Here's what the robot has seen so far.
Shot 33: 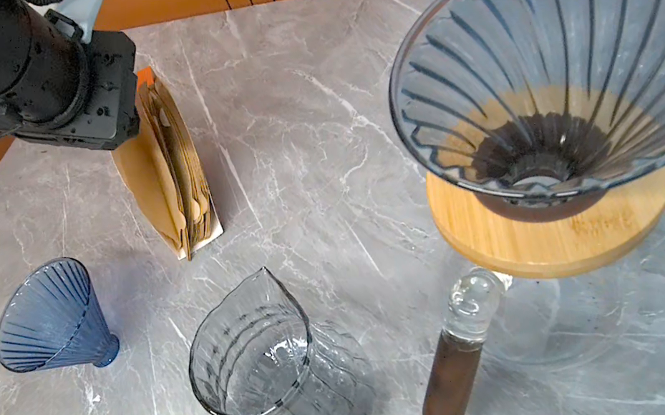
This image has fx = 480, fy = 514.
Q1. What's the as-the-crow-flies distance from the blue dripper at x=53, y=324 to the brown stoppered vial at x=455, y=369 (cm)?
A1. roughly 33.9 cm

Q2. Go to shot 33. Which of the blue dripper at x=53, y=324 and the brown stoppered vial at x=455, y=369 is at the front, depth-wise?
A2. the brown stoppered vial

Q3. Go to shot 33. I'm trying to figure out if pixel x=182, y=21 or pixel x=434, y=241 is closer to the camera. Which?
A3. pixel x=434, y=241

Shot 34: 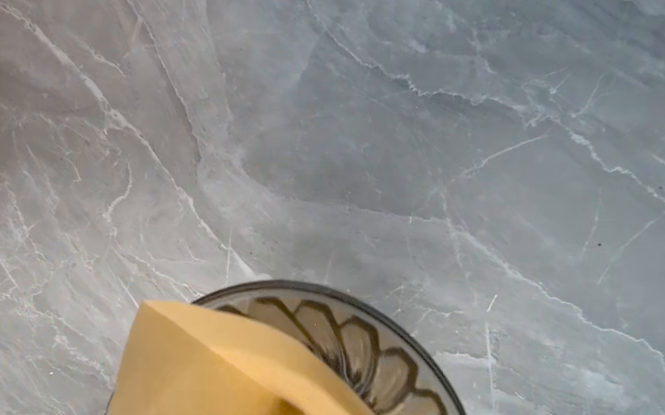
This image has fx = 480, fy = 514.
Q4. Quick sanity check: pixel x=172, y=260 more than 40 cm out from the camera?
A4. no

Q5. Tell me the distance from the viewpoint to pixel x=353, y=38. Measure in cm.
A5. roughly 35.1 cm

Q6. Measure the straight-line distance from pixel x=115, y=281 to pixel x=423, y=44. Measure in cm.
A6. roughly 25.8 cm

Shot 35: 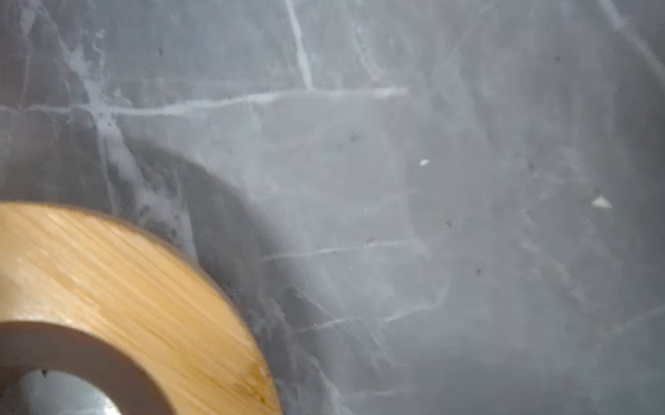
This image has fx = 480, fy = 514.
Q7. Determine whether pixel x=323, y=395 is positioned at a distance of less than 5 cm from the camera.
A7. no

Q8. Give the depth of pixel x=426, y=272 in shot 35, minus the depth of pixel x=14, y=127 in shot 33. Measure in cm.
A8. -18.7 cm

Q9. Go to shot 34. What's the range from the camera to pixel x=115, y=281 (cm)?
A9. roughly 32.0 cm

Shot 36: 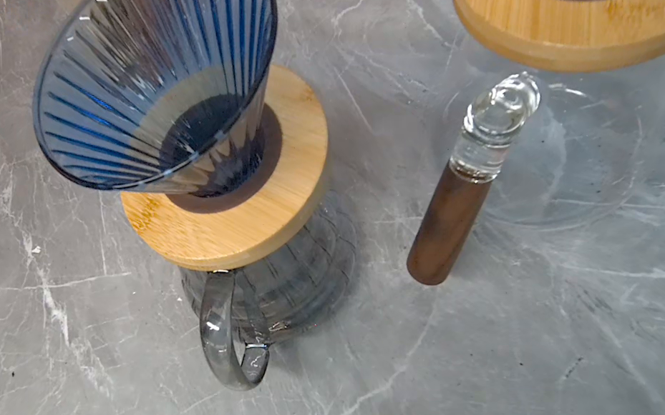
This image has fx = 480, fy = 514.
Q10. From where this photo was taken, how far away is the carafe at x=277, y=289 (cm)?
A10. roughly 24.1 cm

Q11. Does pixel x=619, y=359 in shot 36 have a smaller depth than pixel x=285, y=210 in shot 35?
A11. no

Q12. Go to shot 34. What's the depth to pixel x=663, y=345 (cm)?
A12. roughly 31.6 cm

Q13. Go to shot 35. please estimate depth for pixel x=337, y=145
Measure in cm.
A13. roughly 11.3 cm

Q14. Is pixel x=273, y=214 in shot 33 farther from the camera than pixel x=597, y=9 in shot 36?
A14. yes

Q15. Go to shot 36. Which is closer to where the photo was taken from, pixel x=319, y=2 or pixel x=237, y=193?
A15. pixel x=237, y=193

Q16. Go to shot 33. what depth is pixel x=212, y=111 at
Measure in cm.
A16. roughly 56.8 cm

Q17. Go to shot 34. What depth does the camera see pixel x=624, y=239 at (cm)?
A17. roughly 32.7 cm

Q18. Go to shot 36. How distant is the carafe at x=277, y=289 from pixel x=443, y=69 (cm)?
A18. roughly 19.8 cm

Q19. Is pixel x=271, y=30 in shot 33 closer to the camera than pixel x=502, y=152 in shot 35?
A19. no

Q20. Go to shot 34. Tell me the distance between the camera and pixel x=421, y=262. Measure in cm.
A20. roughly 32.4 cm

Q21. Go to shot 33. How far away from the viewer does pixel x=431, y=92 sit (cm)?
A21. roughly 22.1 cm

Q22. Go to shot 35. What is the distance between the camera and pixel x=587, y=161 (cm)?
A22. roughly 11.0 cm

